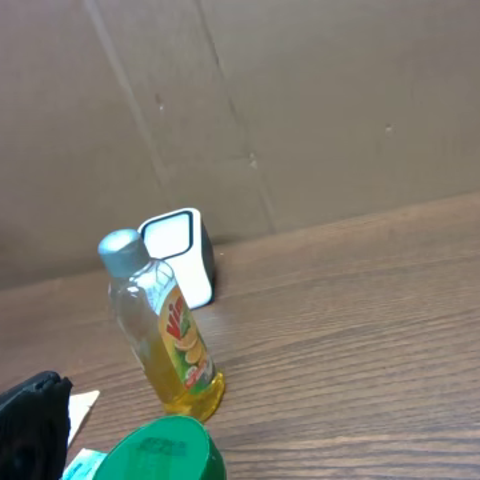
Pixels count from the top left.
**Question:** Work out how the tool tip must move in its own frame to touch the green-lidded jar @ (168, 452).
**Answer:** left: 7 cm, down: 13 cm, forward: 9 cm

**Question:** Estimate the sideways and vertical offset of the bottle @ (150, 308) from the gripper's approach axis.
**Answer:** left: 11 cm, down: 11 cm

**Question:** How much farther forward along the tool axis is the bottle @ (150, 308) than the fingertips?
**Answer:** roughly 19 cm

